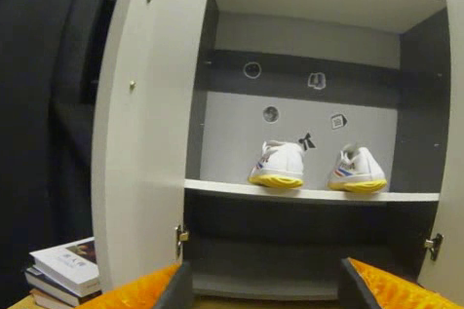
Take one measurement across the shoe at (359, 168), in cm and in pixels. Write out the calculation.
True span ≈ 7.9 cm
Edge pixels: (335, 166), (382, 171)
Span in pixels = sqrt((382 - 335)^2 + (171 - 166)^2) = 47 px
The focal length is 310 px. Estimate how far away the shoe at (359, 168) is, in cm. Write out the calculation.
Distance = focal length * true span / span in pixels = 310 * 7.9 / 47 = 52.1 cm
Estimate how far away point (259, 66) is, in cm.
79.0
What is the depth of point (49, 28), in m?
0.803
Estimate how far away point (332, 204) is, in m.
0.767
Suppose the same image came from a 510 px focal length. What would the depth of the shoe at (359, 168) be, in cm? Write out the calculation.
Distance = focal length * true span / span in pixels = 510 * 7.9 / 47 = 85.7 cm
